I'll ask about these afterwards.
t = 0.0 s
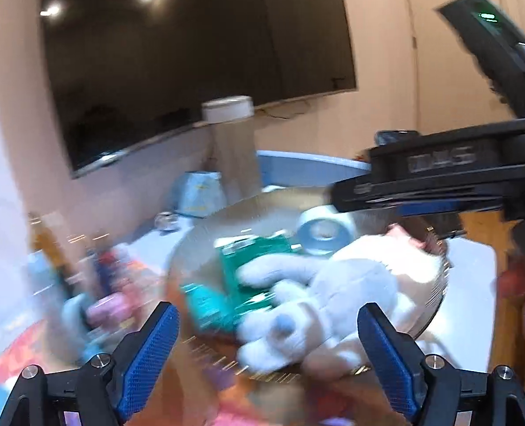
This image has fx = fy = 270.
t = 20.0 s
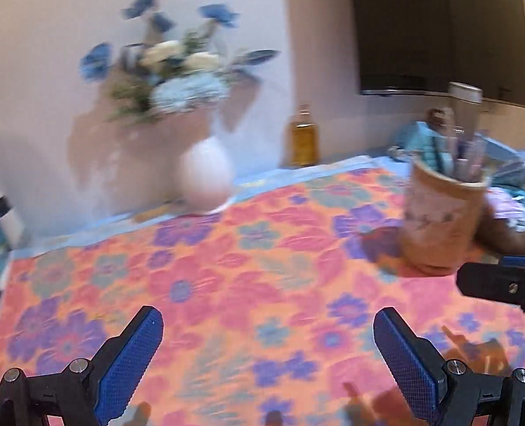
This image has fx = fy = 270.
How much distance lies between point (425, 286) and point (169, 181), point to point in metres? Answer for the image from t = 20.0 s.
That's roughly 0.465 meters.
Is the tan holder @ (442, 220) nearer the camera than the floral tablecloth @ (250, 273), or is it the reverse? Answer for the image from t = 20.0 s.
It looks like the tan holder is nearer.
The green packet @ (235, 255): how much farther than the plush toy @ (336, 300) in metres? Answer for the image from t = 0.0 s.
By about 0.105 meters.
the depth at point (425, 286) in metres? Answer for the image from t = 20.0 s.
Roughly 0.254 meters from the viewpoint.
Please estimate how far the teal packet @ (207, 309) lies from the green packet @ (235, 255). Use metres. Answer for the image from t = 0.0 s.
It comes to 0.086 meters.
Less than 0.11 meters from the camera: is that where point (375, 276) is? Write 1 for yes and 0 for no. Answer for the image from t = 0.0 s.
0
